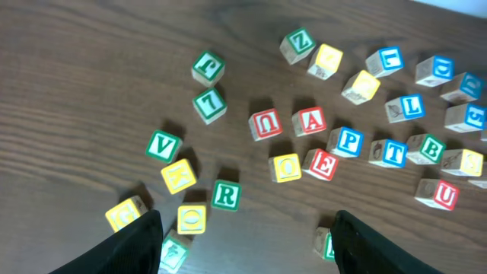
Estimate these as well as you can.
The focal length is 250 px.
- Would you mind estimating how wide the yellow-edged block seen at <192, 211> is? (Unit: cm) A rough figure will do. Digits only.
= 3
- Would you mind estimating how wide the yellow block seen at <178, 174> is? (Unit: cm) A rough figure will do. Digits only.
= 3
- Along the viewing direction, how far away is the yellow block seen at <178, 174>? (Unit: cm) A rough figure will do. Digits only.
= 27
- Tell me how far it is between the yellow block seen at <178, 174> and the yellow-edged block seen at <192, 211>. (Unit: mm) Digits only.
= 44
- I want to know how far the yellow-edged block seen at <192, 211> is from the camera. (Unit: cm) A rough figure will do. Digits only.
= 27
